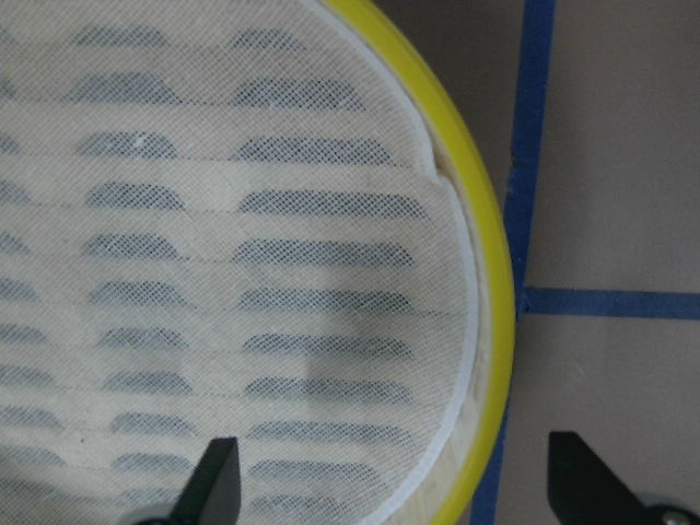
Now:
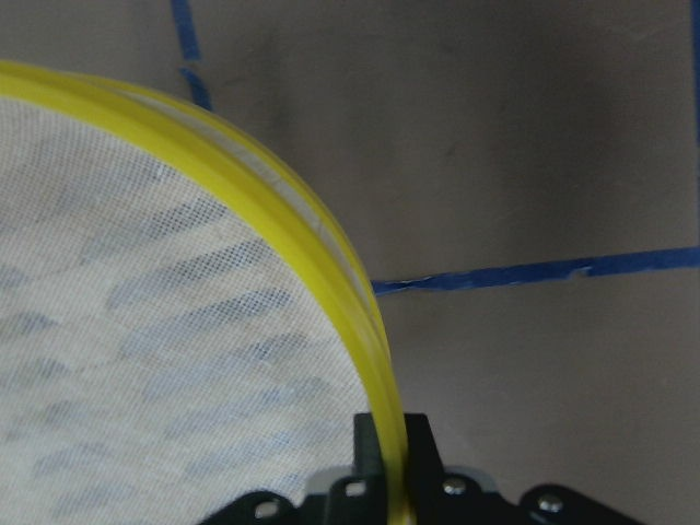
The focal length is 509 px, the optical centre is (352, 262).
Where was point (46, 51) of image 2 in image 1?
out of view
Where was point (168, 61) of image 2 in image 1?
out of view
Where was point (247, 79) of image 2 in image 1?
out of view
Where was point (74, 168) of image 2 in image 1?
out of view
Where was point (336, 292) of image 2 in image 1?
moved
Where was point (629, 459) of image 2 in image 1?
out of view
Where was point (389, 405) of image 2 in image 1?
moved
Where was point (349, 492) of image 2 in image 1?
on the gripper
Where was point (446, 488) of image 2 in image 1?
on the gripper
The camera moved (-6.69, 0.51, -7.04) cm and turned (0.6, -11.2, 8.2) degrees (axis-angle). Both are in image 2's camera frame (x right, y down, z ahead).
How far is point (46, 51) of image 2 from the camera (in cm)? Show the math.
Match in image 1: out of view, so can't triangulate
Estimated depth: about 27.6 cm
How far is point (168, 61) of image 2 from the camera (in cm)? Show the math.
Match in image 1: out of view, so can't triangulate
Estimated depth: about 26.4 cm
